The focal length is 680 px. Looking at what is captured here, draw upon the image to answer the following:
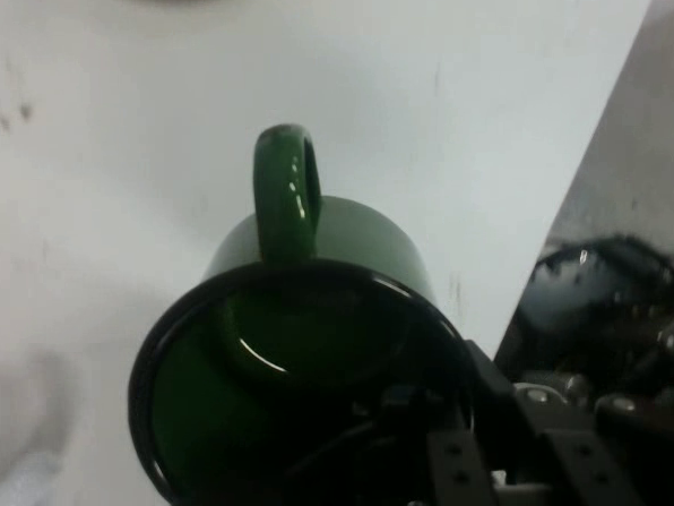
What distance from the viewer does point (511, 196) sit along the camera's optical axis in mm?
385

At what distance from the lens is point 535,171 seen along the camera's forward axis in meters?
0.389

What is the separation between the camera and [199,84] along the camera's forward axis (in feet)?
1.197

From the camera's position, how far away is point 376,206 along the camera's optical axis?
372mm

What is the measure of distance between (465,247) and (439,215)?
0.023 m

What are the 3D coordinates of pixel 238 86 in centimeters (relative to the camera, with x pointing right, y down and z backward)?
(-5.3, -8.9, -36.8)

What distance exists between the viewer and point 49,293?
1.121 feet

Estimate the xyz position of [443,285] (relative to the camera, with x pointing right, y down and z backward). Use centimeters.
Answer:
(5.8, 1.8, -37.4)

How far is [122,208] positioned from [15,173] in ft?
0.178

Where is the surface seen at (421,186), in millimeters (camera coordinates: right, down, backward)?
(47, -37, -378)

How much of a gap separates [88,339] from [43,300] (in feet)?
0.096

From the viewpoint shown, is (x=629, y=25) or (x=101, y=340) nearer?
(x=101, y=340)

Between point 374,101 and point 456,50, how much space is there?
5.7 centimetres

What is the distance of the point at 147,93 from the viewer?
1.182ft

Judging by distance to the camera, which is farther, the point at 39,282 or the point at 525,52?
the point at 525,52

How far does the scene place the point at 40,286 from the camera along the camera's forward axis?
34.1 centimetres

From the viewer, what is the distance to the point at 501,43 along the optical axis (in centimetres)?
39.4

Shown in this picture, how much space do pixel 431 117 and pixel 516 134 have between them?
1.97 inches

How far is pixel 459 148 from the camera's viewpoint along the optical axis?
383mm

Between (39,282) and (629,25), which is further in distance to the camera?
(629,25)

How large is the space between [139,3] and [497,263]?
0.237 m
